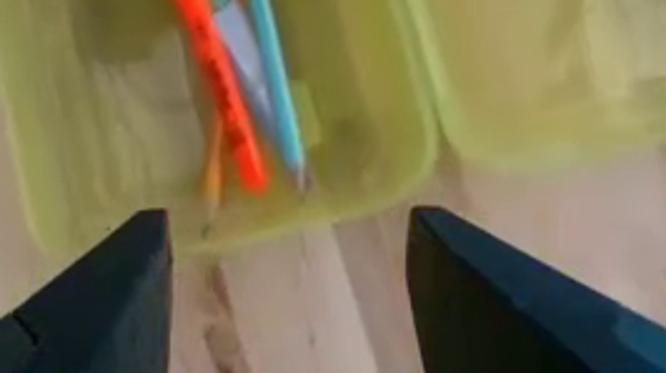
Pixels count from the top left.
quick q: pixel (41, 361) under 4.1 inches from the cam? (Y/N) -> Y
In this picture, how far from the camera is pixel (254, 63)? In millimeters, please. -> Close to 301 millimeters.
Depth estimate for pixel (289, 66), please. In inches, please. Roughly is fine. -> Around 12 inches.
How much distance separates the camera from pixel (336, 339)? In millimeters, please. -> Looks like 304 millimeters.
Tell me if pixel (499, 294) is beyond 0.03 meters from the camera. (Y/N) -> Y
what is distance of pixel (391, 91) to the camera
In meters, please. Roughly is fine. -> Pixel (391, 91) sits about 0.31 meters away.
